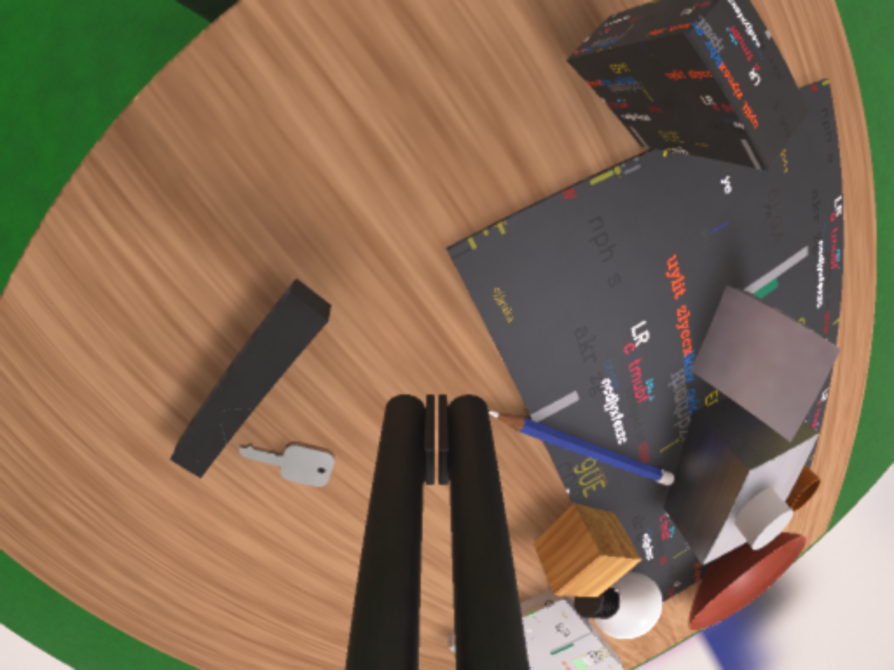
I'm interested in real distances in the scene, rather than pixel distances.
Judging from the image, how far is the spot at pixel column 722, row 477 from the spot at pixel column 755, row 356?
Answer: 72 millimetres
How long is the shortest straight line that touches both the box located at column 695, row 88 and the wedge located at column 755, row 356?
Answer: 88 millimetres
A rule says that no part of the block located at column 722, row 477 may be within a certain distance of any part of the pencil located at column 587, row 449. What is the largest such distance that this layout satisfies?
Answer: 5 millimetres
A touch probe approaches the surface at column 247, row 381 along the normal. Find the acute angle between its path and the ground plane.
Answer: 90°
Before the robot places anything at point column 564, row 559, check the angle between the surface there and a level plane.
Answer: 90°
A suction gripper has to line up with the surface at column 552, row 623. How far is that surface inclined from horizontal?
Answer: 19°
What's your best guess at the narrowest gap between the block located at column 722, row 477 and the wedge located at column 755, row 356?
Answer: 24 millimetres
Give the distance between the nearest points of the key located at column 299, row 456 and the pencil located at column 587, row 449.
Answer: 73 millimetres
